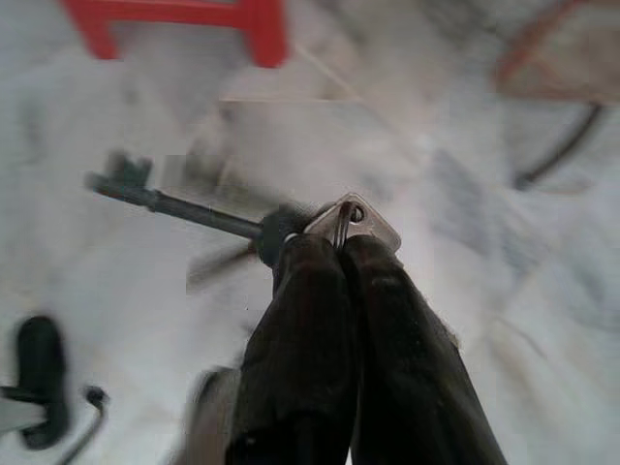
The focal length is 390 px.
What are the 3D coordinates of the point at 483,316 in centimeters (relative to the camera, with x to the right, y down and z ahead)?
(28.8, 14.9, 65.2)

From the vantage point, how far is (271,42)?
0.587 metres

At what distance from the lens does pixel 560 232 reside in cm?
67.7

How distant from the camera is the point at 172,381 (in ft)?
1.970

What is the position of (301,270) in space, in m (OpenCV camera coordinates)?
(-0.002, 0.008, 0.071)

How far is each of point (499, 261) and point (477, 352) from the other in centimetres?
15.6

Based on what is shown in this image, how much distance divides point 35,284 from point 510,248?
2.504ft

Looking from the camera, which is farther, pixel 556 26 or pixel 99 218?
pixel 99 218

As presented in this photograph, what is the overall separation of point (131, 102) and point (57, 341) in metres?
0.390

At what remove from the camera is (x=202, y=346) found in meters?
0.608

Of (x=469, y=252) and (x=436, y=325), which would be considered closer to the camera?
(x=436, y=325)

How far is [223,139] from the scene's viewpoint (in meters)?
0.642

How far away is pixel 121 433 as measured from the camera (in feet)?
1.933

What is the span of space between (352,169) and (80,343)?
0.503 meters

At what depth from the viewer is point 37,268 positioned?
602mm

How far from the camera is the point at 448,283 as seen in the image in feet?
2.138

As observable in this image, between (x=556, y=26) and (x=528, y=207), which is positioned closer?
(x=556, y=26)

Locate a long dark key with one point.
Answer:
(185, 207)
